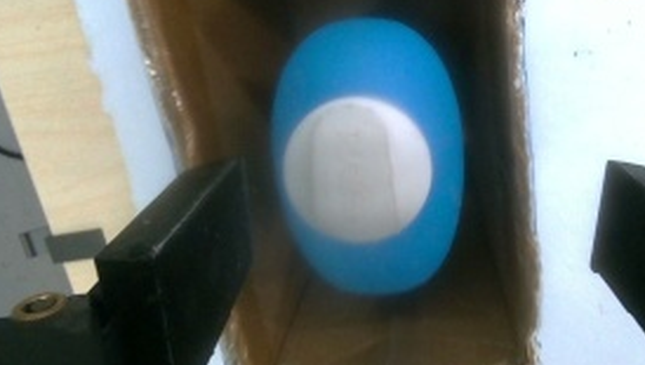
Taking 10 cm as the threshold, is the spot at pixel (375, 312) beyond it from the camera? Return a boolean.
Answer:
True
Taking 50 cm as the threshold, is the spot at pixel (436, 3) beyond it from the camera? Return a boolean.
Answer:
False
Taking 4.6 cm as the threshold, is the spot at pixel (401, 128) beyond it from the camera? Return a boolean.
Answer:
True
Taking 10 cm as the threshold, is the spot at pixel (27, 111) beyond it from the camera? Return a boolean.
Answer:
True
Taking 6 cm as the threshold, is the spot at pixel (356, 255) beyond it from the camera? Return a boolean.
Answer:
True
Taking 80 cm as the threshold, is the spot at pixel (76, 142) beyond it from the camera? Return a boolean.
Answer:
False
